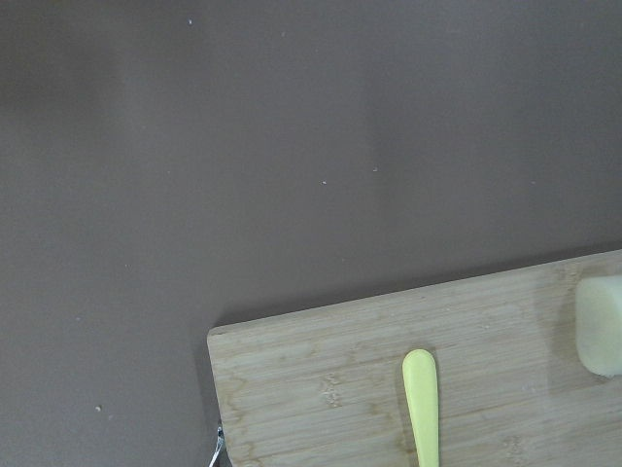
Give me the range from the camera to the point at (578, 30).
roughly 31.9 cm
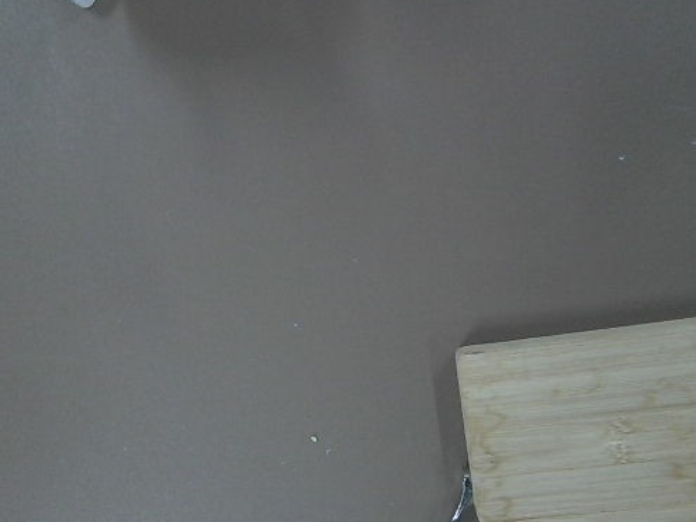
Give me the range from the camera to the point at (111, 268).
roughly 34.6 cm
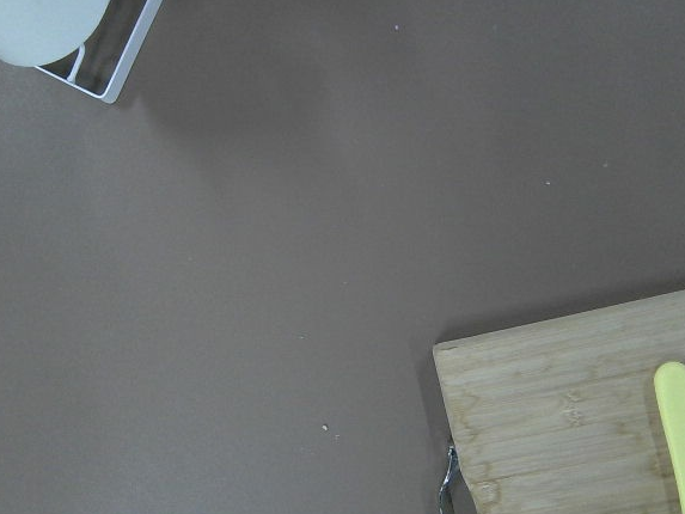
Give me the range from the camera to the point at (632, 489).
roughly 32.5 cm
